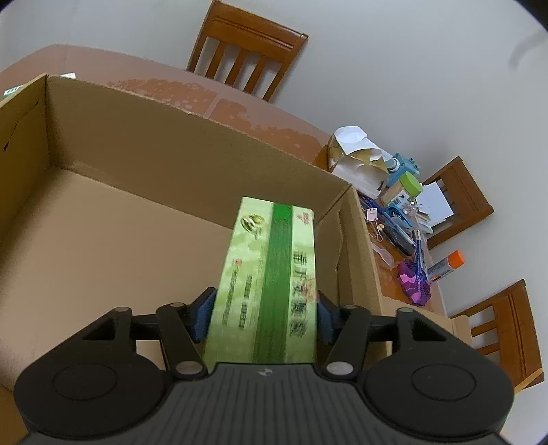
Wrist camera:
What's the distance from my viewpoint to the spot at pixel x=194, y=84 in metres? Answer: About 0.439 meters from the camera.
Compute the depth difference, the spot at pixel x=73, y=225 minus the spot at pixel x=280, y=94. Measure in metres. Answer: That's about -0.791 meters.
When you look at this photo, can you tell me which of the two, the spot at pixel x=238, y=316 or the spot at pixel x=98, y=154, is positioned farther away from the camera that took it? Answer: Probably the spot at pixel x=98, y=154.
